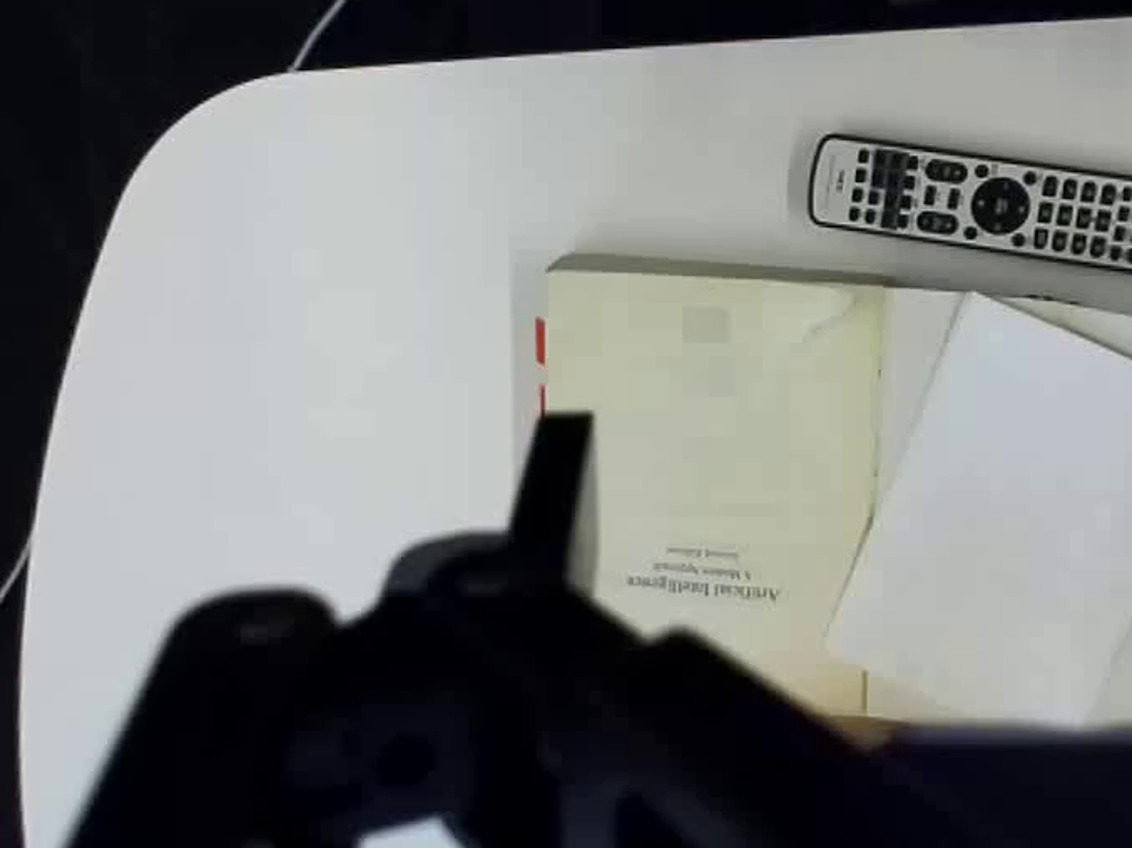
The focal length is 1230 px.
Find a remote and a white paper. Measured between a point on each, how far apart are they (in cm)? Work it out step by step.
Remote: pixel (1057, 213), depth ≈ 64.3 cm
White paper: pixel (1064, 447), depth ≈ 62.2 cm
Gap across the image ≈ 12.1 cm
Depth gap = 64.3 − 62.2 = 2.1 cm
Distance = √(gap across the image² + depth gap²) = √(12.1² + 2.1²) = 12.3 cm
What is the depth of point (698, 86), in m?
0.680
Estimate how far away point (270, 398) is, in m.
0.758
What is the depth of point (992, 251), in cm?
65.1
